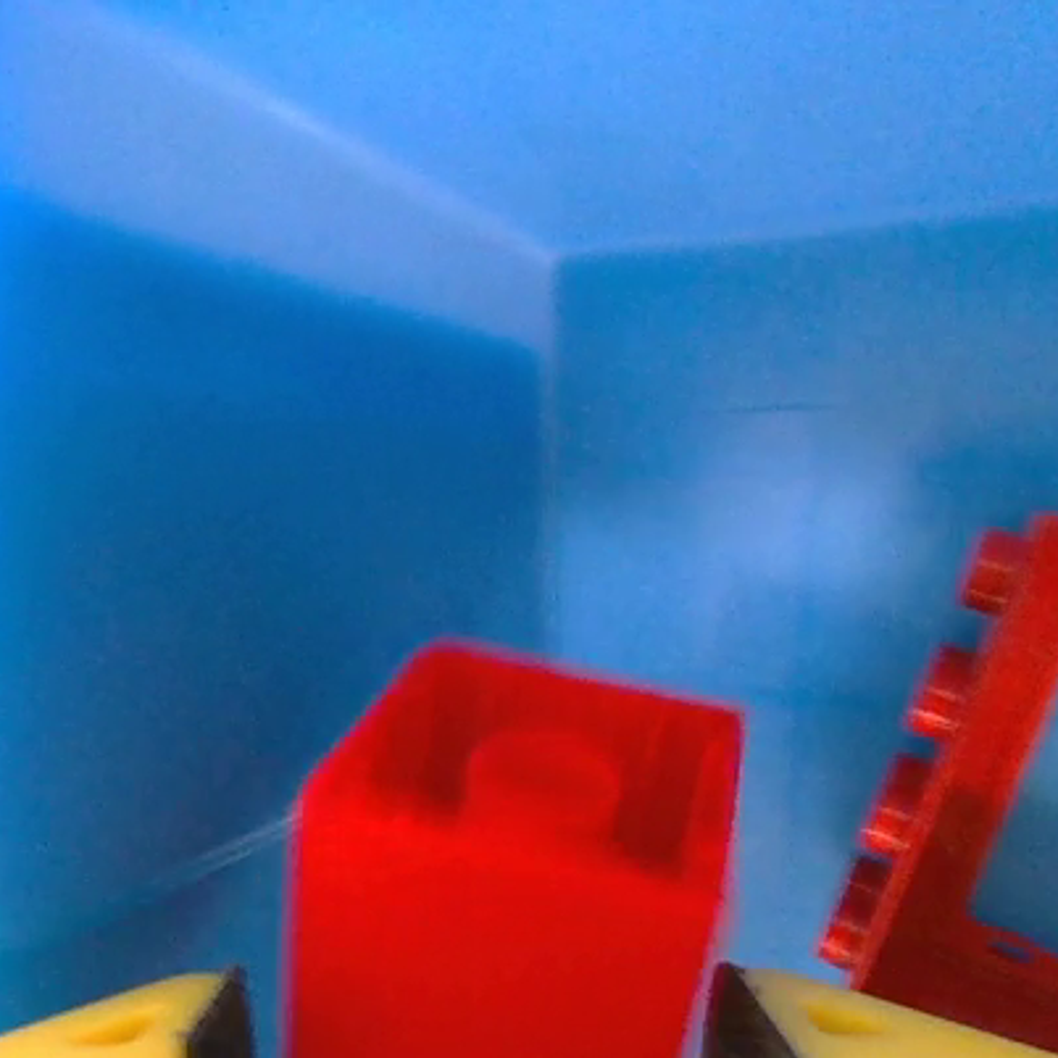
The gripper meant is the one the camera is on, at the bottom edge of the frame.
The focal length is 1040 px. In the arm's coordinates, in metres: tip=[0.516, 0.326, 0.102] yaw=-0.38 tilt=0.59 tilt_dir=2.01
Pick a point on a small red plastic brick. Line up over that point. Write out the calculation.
Small red plastic brick: pixel (514, 830)
Going straight down, the gripper lands at: (475, 1025)
Gap right in the picture ≈ 0.006 m
Gap up in the picture ≈ 0.020 m
Picture right, in the arm's axes = (cos(yaw), sin(yaw)) = (cos(-0.38), sin(-0.38)) = (0.929, -0.371)
Picture up, in the arm's axes = (-sin(yaw), cos(yaw)) = (0.371, 0.929)
Move = gap right * picture right + gap up * picture up = 0.006 * (0.929, -0.371) + 0.020 * (0.371, 0.929) = (0.013, 0.016) m
New position = tip + move = (0.516, 0.326) + (0.013, 0.016) = (0.529, 0.342) m
Length of the move = sqrt(0.013^2 + 0.016^2) = 0.021 m
Lined up already (within 0.02 m)? 0.021 >= 0.02, so no
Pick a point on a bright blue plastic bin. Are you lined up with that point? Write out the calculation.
Bright blue plastic bin: pixel (280, 343)
Going straight down, the gripper lands at: (475, 1025)
Gap right in the picture ≈ -0.025 m
Gap up in the picture ≈ 0.064 m
Picture right, in the arm's axes = (cos(yaw), sin(yaw)) = (cos(-0.38), sin(-0.38)) = (0.929, -0.371)
Picture up, in the arm's axes = (-sin(yaw), cos(yaw)) = (0.371, 0.929)
Move = gap right * picture right + gap up * picture up = -0.025 * (0.929, -0.371) + 0.064 * (0.371, 0.929) = (0.001, 0.069) m
New position = tip + move = (0.516, 0.326) + (0.001, 0.069) = (0.517, 0.395) m
Length of the move = sqrt(0.001^2 + 0.069^2) = 0.069 m
Lined up (within 0.02 m)? 0.069 >= 0.02, so no
